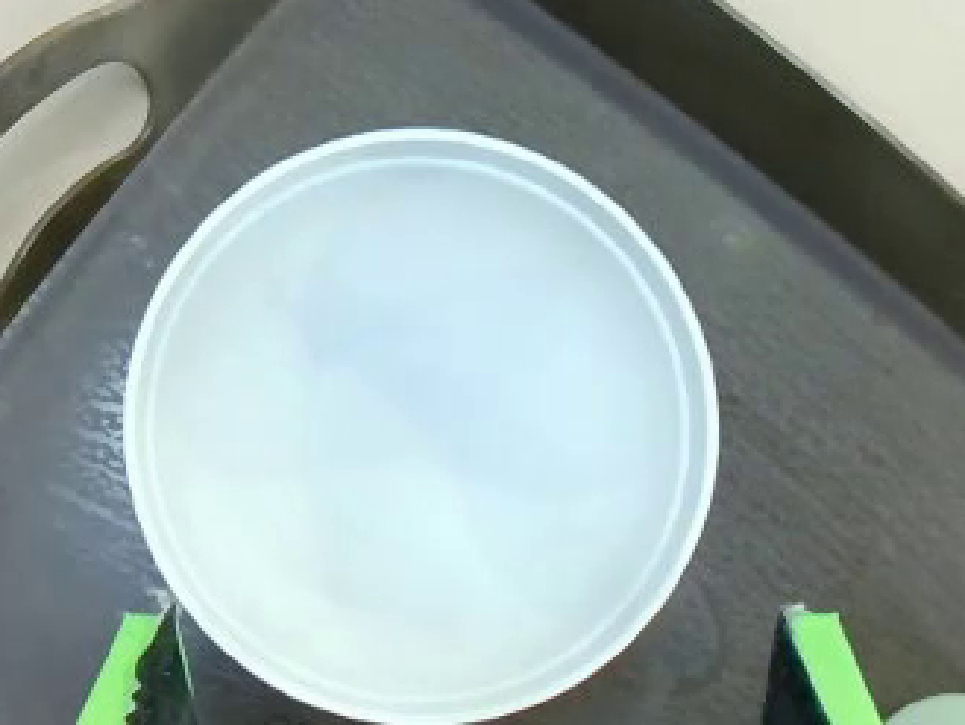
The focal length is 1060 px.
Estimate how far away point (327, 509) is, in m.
0.23
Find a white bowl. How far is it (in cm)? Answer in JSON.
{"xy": [426, 424], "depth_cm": 24.2}
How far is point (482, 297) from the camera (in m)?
0.24
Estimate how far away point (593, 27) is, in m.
0.27
